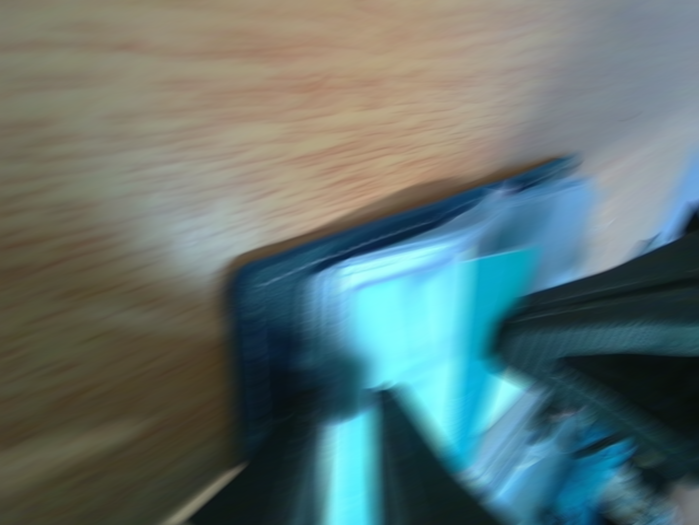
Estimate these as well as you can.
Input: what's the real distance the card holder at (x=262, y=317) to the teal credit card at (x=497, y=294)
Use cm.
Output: 6.6 cm
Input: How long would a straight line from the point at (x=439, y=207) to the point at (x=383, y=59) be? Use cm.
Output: 4.1 cm
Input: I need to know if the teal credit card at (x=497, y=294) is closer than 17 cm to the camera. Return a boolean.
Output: true
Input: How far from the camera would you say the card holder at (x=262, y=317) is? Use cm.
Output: 7.6 cm
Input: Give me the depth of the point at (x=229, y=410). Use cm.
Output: 8.2 cm
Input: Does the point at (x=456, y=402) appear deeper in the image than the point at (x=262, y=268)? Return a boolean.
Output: true
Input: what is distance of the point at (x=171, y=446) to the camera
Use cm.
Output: 7.5 cm
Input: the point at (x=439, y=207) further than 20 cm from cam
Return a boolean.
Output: false
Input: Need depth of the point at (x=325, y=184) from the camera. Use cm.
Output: 7.9 cm
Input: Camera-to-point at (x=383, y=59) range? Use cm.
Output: 7.8 cm
